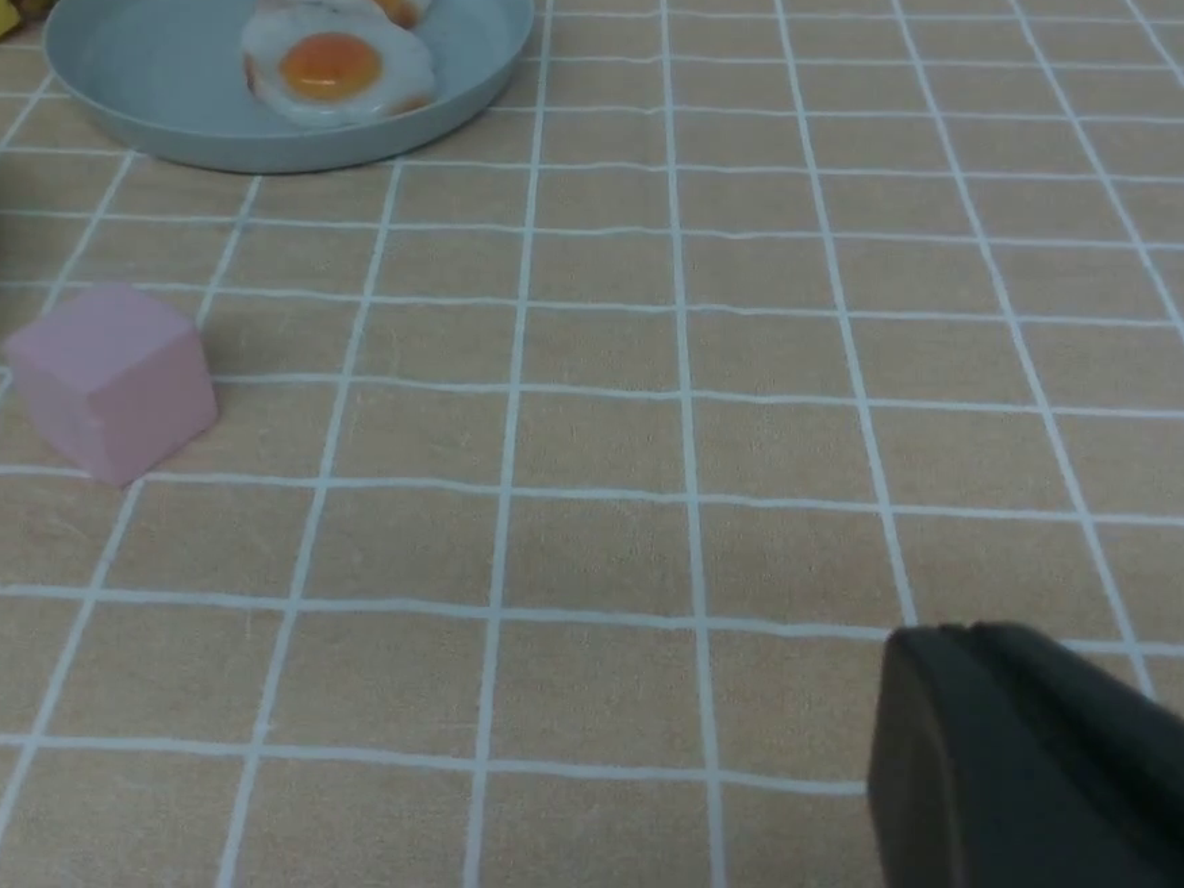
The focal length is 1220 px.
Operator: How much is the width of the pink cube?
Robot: I'd estimate 2.0 inches.
